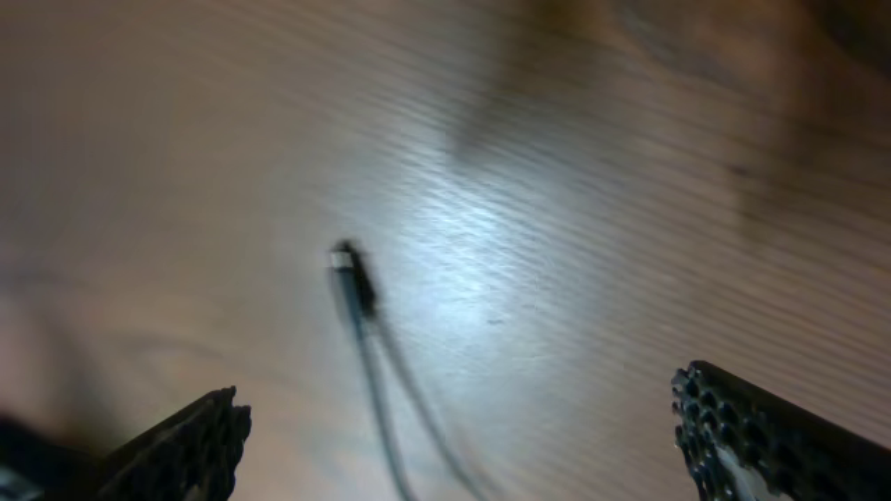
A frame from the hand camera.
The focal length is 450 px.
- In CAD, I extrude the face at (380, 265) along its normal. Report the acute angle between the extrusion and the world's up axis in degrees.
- approximately 0°
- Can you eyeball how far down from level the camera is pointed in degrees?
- approximately 57°
